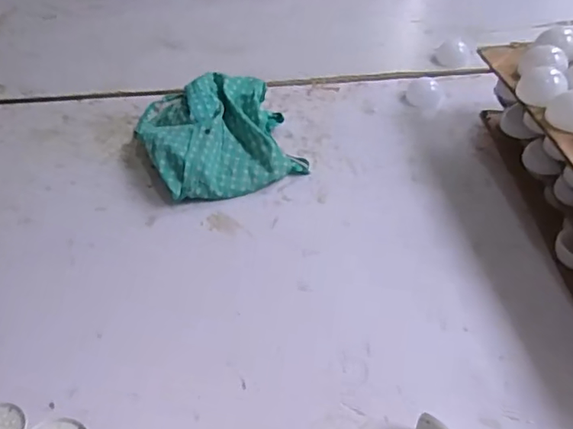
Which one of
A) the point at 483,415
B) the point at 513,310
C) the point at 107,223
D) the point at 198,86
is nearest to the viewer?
the point at 483,415

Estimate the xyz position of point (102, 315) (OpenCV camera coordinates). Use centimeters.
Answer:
(-24.0, 13.1, 68.5)

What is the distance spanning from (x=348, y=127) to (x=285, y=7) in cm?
59.0

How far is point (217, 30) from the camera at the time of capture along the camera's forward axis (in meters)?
1.357

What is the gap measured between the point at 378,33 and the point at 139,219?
2.598 ft

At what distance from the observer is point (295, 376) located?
64.2 centimetres

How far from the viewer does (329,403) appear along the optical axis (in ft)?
2.024

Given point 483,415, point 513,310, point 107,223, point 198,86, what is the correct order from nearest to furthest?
point 483,415 → point 513,310 → point 107,223 → point 198,86

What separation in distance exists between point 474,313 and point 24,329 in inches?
22.50

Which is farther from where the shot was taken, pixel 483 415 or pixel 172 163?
pixel 172 163

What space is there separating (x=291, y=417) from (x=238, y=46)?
0.968m

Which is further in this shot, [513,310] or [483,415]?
[513,310]

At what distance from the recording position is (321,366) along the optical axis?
2.140 feet

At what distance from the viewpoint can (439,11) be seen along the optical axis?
1.364 metres

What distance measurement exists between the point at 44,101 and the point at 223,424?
30.27 inches

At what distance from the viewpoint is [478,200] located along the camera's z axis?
2.756 ft

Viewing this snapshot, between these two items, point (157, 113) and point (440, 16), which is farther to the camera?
point (440, 16)

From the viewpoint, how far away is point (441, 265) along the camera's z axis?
2.467ft

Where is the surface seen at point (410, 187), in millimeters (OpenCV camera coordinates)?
(190, -41, 857)

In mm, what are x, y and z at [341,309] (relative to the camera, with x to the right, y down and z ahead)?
(71, 126, 714)

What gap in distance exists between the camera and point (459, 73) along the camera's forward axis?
1.130m

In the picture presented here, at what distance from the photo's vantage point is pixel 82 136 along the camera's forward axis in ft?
3.165

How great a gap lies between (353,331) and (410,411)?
12.0 cm
